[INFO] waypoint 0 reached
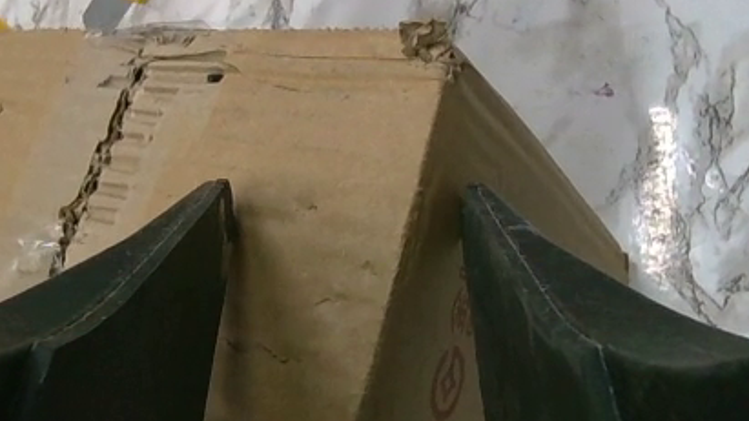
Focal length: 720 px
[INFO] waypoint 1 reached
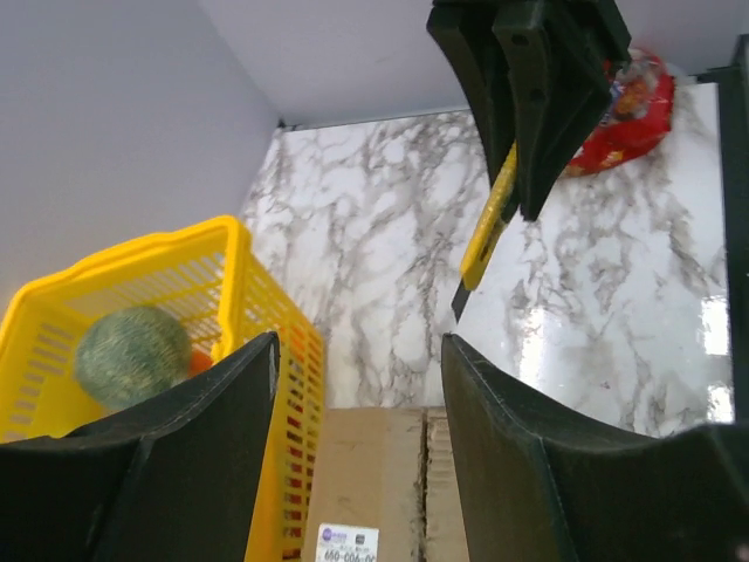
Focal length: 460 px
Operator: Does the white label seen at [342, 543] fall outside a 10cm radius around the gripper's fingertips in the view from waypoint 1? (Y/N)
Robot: Y
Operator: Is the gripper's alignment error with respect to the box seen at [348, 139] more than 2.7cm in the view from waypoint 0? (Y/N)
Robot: N
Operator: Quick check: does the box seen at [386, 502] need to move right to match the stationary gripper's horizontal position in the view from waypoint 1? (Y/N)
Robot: N
